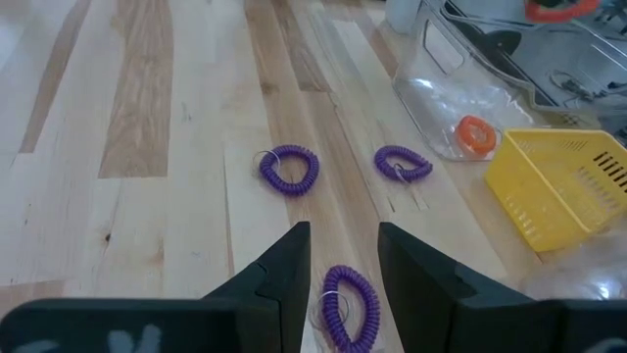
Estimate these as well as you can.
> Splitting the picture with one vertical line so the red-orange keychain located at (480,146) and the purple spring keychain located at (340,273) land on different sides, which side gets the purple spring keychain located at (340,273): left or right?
left
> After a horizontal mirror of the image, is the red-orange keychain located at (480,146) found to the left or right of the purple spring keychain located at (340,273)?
left
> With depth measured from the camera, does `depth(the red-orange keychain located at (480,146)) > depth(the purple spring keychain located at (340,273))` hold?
yes
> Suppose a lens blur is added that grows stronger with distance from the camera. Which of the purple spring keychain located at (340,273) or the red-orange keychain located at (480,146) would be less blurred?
the purple spring keychain
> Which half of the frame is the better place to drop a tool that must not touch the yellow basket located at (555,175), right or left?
left
